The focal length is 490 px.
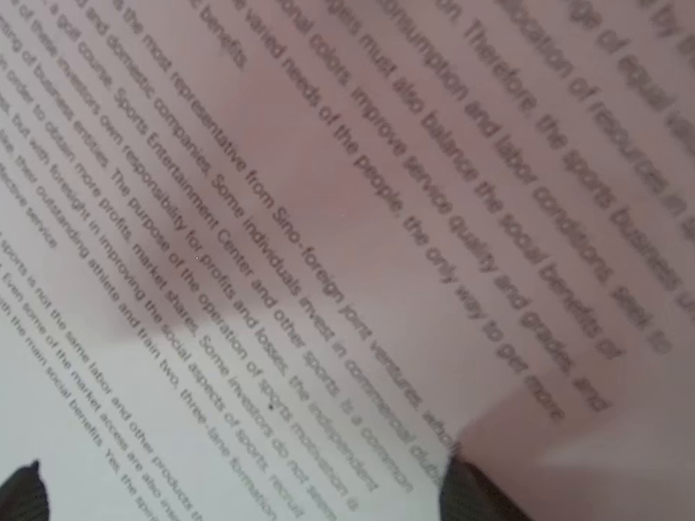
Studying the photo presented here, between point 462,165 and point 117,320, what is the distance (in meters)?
0.084

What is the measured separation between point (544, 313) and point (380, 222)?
31 millimetres

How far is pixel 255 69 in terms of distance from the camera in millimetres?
91

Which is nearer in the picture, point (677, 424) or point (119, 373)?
point (677, 424)

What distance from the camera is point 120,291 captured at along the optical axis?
0.110 m

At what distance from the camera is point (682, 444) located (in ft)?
0.320

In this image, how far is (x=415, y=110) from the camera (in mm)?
89

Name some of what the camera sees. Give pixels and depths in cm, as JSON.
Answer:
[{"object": "top sheet", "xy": [171, 231], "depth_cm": 10.4}]

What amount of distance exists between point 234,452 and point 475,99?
8.8cm

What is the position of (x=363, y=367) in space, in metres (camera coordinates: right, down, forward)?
(0.002, 0.020, 0.104)

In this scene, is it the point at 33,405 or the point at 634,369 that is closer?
the point at 634,369

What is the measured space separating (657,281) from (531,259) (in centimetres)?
1.8

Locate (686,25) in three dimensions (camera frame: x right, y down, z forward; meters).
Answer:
(0.047, -0.032, 0.080)

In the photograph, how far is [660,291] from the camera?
0.091 meters

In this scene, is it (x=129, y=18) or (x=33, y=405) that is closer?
(x=129, y=18)

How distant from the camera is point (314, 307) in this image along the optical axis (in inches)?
4.04

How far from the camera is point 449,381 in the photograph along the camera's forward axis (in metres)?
0.102

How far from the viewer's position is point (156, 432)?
4.70 inches
